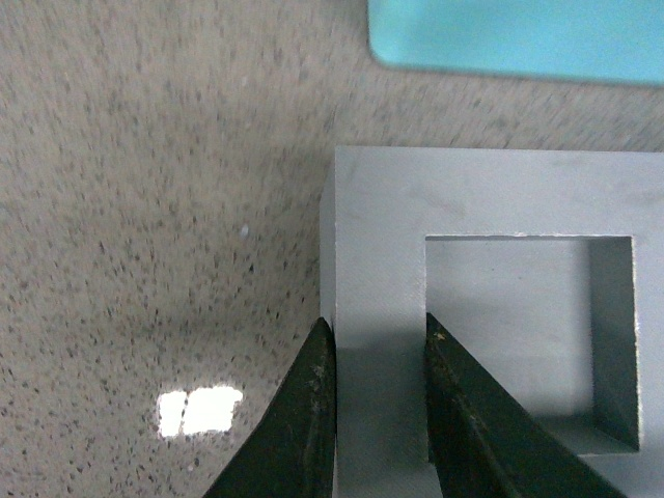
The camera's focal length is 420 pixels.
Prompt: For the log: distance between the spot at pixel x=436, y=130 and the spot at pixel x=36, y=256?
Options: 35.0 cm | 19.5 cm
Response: 19.5 cm

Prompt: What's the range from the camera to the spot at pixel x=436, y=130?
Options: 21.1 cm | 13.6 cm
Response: 21.1 cm

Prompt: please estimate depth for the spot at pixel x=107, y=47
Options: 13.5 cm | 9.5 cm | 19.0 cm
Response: 19.0 cm

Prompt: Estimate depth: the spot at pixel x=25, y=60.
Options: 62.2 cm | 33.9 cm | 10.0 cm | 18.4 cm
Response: 18.4 cm

